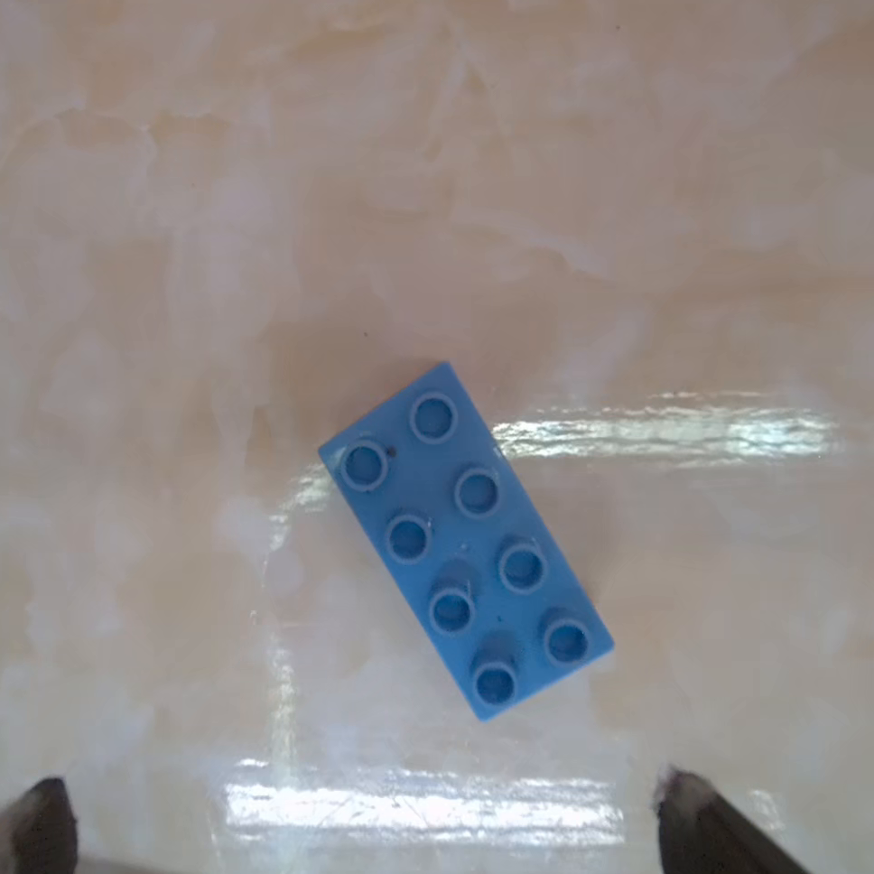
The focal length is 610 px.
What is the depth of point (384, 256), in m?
0.14
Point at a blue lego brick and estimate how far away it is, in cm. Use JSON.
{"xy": [424, 478], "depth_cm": 11.6}
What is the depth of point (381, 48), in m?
0.13
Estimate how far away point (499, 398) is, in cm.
13.7
